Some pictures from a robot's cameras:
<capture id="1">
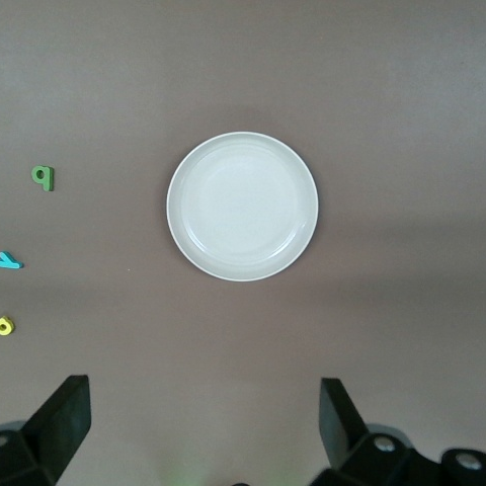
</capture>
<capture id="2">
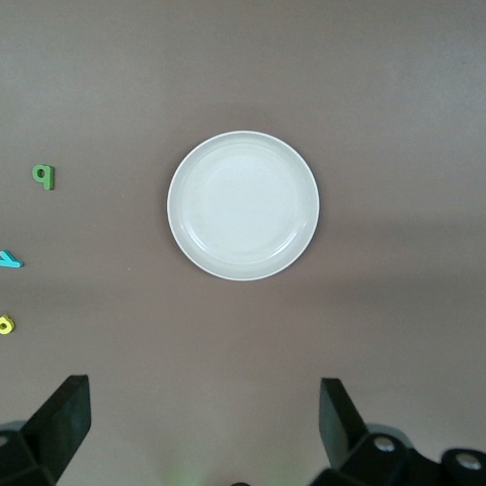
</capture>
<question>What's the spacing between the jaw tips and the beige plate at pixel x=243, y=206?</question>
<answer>38.5 centimeters</answer>
